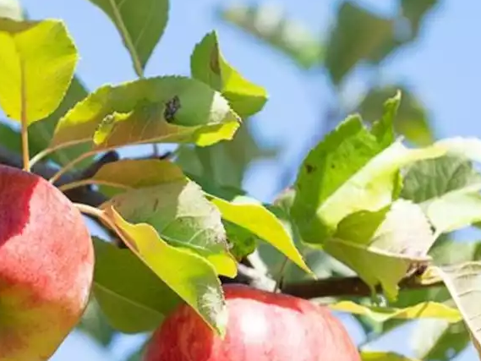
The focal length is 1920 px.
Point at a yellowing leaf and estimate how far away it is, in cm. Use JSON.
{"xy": [24, 64], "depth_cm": 63.1}
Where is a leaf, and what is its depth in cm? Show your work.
Location: (148, 115)
Endpoints: (59, 122), (232, 111)
Size in the image = √((232 − 59)² + (122 − 111)²) = 173 px
True size ≈ 5.7 cm
Distance = focal length × true size ÷ size in the image = 1920 × 5.7 ÷ 173 = 63.3 cm
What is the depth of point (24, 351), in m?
0.605
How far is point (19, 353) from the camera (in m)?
0.605
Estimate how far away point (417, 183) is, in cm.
72.7
